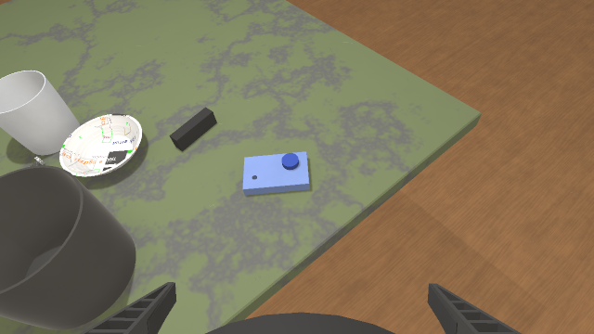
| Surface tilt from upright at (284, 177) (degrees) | 90 |
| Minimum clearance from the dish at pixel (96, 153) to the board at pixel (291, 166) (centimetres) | 15 |
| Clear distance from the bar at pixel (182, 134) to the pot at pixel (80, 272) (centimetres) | 13 |
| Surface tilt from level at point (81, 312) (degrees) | 87 |
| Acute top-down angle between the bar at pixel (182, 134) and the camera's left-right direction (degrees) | 50 |
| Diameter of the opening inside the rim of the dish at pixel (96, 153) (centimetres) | 11 |
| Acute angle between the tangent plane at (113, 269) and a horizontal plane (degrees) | 88 |
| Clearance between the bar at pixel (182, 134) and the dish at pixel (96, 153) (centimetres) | 4 |
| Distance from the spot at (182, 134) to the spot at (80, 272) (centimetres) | 23 |
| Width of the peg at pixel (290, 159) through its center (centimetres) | 2 |
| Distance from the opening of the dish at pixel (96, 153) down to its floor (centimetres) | 2 |
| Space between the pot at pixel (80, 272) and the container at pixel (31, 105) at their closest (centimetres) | 15 |
